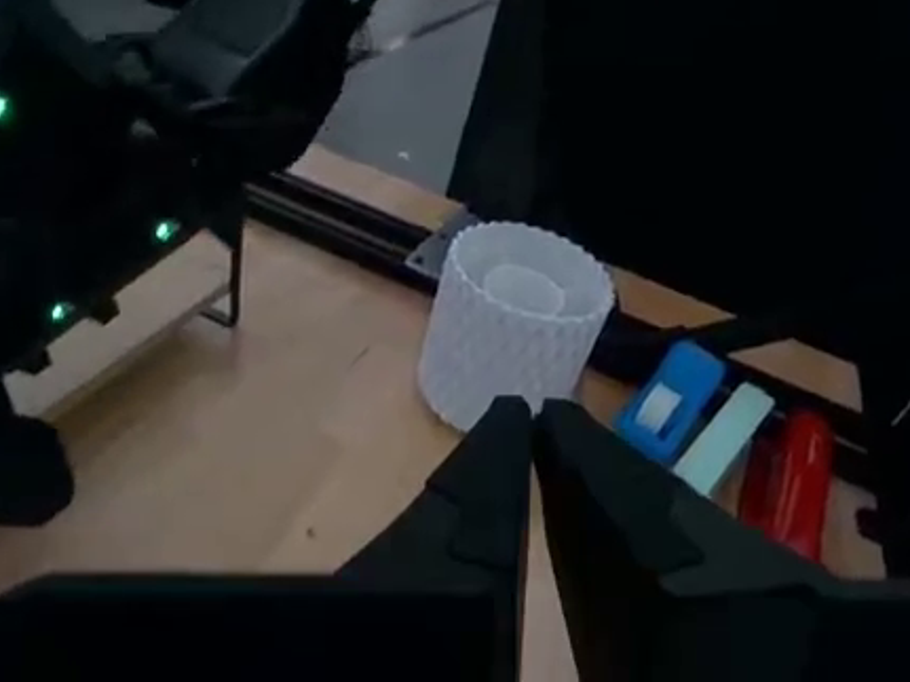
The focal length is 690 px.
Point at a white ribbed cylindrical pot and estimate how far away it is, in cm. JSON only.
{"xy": [490, 313], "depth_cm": 44.7}
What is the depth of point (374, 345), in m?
0.565
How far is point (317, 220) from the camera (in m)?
0.667
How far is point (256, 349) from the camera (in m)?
0.532
